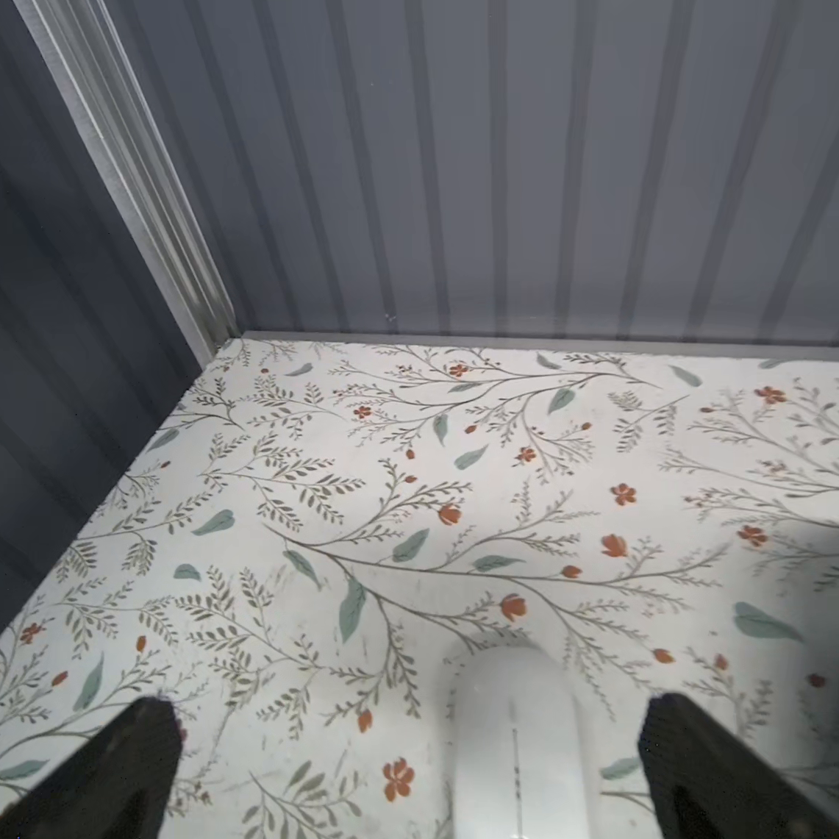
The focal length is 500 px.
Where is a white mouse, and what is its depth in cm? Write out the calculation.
Location: (520, 754)
Endpoints: (450, 767), (587, 761)
Span in pixels = sqrt((587 - 450)^2 + (767 - 761)^2) = 137 px
True span: about 5.9 cm
Depth = focal length * true span / span in pixels = 500 * 5.9 / 137 = 21.5 cm
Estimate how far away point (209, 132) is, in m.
0.43
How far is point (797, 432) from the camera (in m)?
0.34
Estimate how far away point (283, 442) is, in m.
0.41
